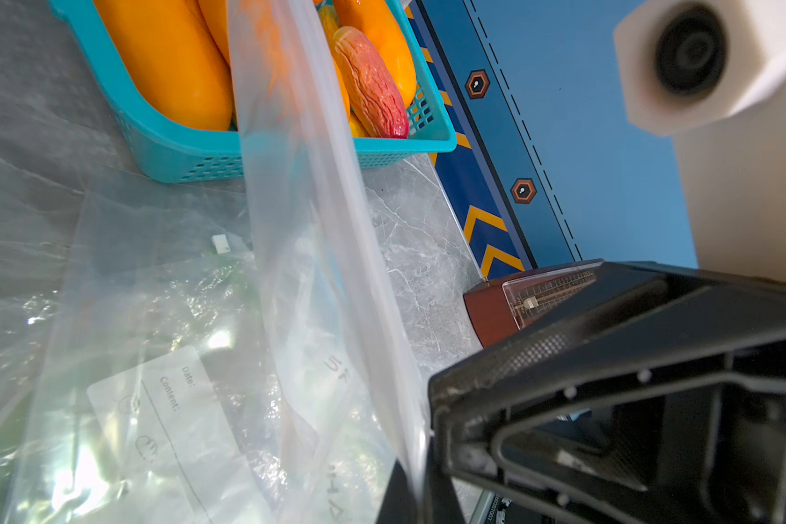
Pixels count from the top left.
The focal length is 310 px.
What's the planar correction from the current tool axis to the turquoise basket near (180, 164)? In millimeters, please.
left: 160 millimeters, up: 55 millimeters
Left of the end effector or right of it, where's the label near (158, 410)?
left
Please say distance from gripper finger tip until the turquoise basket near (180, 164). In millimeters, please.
about 229 millimeters
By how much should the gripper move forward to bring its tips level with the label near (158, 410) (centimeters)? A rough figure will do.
about 8 centimeters
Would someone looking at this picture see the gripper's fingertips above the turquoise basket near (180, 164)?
no
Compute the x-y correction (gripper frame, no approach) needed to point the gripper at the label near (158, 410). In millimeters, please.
left: 167 millimeters, down: 74 millimeters
